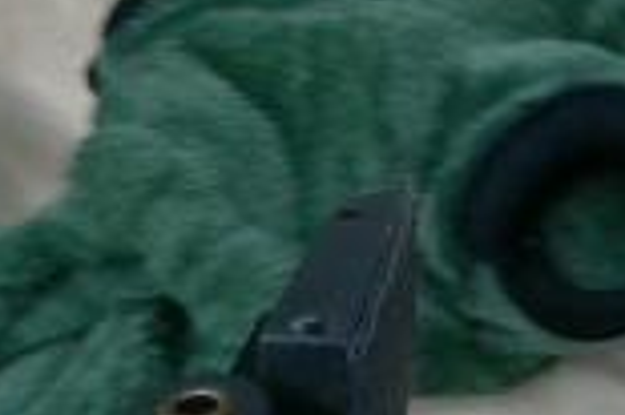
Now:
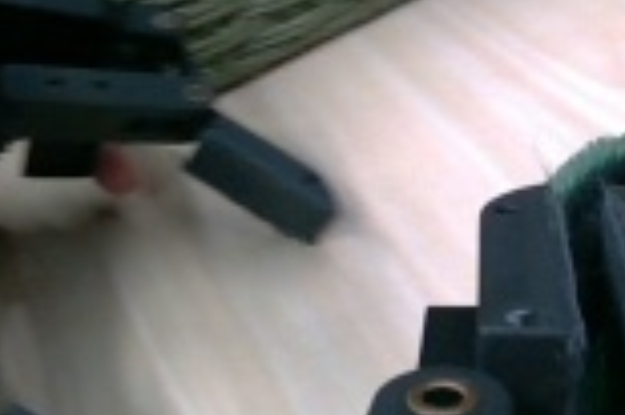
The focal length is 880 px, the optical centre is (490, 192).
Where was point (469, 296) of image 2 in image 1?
out of view
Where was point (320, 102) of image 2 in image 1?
out of view
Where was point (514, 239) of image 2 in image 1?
on the gripper
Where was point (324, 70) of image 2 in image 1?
out of view
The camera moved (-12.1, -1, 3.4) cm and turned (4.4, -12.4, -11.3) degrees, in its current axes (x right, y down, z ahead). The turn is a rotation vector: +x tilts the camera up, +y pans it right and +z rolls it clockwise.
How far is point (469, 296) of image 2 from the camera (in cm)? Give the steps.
Same point in image 1: out of view, so can't triangulate
Estimated depth ≈ 22.5 cm
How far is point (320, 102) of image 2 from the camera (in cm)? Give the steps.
Same point in image 1: out of view, so can't triangulate
Estimated depth ≈ 29.0 cm
